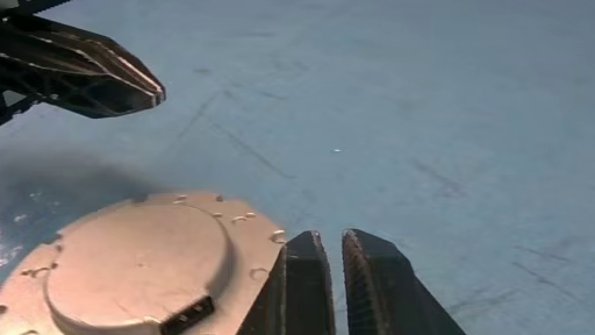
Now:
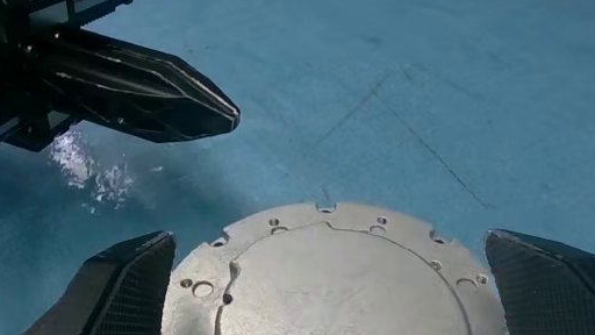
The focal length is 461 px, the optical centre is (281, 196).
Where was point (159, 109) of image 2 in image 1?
moved
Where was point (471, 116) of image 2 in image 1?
[277, 114]
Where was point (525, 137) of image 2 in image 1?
[318, 120]
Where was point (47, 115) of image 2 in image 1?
moved
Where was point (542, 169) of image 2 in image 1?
[330, 140]
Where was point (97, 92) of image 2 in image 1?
moved
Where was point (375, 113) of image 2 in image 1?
[202, 129]
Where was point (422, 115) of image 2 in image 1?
[239, 122]
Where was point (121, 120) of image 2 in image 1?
moved
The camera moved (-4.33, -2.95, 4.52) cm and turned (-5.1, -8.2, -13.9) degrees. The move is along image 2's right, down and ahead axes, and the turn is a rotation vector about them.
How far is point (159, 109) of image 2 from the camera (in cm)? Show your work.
Same point in image 1: it moved, so can't triangulate
Estimated depth ≈ 15.6 cm
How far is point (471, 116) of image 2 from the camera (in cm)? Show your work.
Same point in image 1: (277, 114)
Lens distortion: small
Without the rotation = (277, 114) rotated by (5.1, 8.2, 13.9) degrees = (369, 80)
Disparity in x = 369 - 471 = -102 px
Pixels from centre = 369 - 281 = 88 px
Depth = (focal length * move right - pixels from centre * move ahead) / disparity = (461 * (-4.33) - 88 * 4.52) / (-102) = (-1996.13 - 397.76) / (-102) = -2393.89 / (-102) = 23.5 cm
